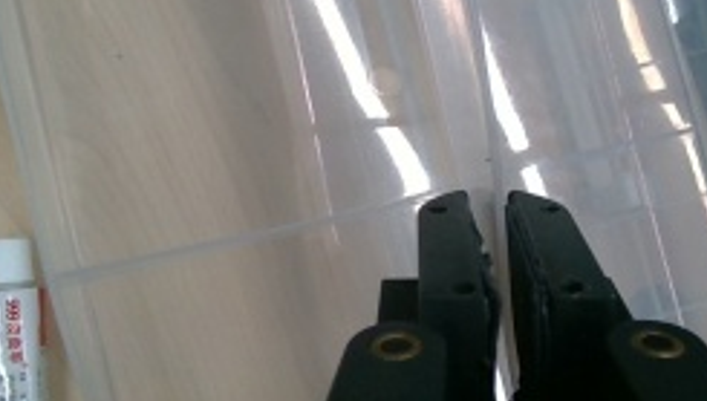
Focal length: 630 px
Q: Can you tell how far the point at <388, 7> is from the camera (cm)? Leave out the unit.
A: 30
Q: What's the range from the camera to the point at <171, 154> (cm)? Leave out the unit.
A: 27
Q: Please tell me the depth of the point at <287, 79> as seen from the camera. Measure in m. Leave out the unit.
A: 0.29
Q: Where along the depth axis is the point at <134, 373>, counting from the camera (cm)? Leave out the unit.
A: 26
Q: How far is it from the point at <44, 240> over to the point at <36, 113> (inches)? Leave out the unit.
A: 2
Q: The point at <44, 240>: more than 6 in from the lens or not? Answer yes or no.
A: Yes
